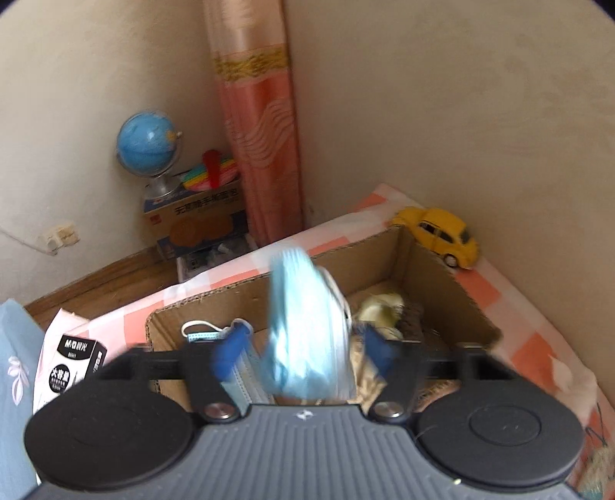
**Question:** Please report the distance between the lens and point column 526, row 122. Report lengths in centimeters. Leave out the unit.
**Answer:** 18.6

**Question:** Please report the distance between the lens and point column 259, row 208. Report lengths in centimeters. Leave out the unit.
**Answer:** 77.1

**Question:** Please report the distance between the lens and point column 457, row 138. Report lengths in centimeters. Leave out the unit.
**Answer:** 27.8

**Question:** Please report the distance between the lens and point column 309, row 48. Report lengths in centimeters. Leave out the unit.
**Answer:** 46.8

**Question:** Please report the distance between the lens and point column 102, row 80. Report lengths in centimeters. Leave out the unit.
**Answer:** 62.4

